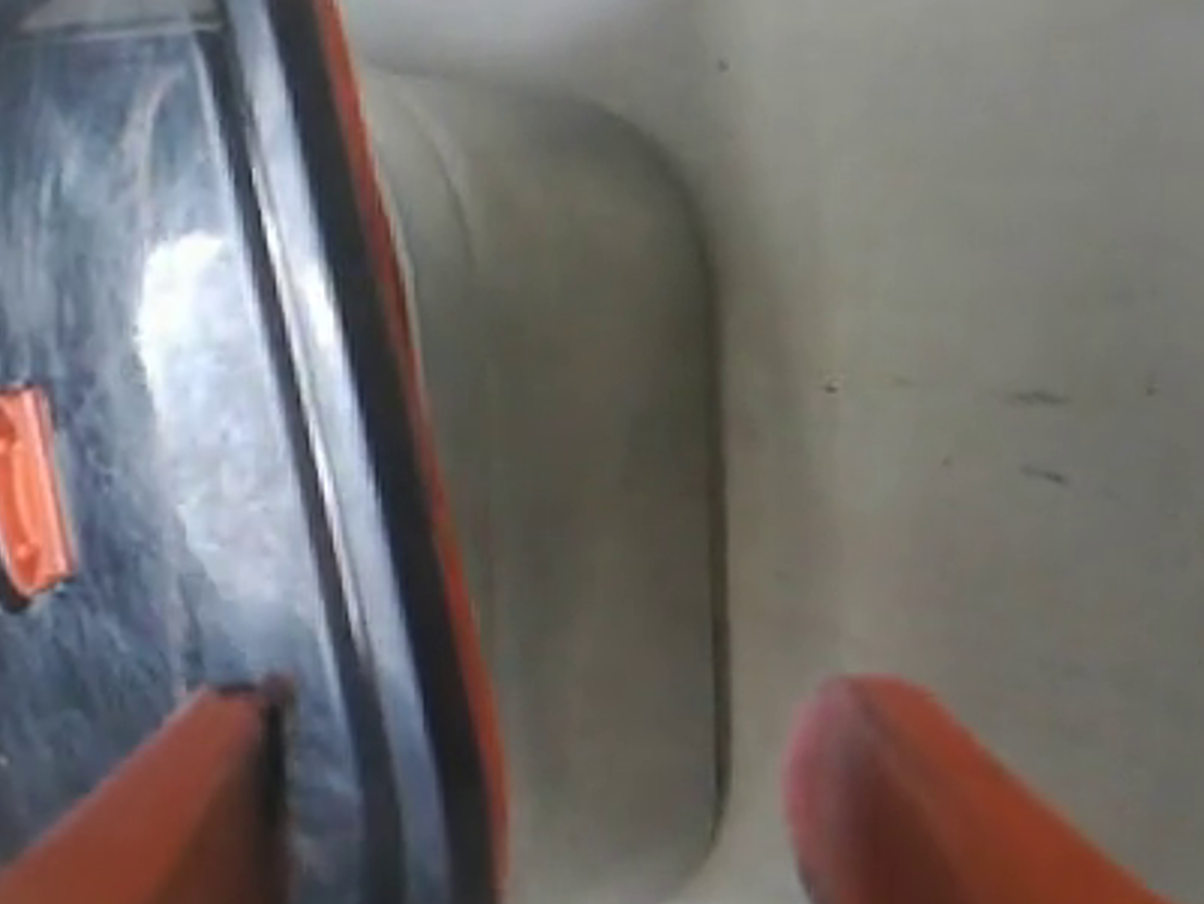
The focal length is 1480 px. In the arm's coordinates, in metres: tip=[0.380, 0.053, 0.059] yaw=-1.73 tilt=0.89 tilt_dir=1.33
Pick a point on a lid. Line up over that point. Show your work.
Lid: at (106, 442)
Spot straight below the gripper: (1096, 558)
Error right in the image ≈ -0.090 m
Error up in the image ≈ 0.005 m
Image right, in the arm's axes = (cos(yaw), sin(yaw)) = (cos(-1.73), sin(-1.73)) = (-0.159, -0.987)
Image up, in the arm's axes = (-sin(yaw), cos(yaw)) = (0.987, -0.159)
Move = error right × image right + error up × image up = -0.090 × (-0.159, -0.987) + 0.005 × (0.987, -0.159) = (0.019, 0.088) m
Target = tip + move = (0.380, 0.053) + (0.019, 0.088) = (0.399, 0.141) m
Distance to move = √(0.019² + 0.088²) = 0.090 m
Lined up before the move (within 0.02 m)? 0.090 ≥ 0.02, so no
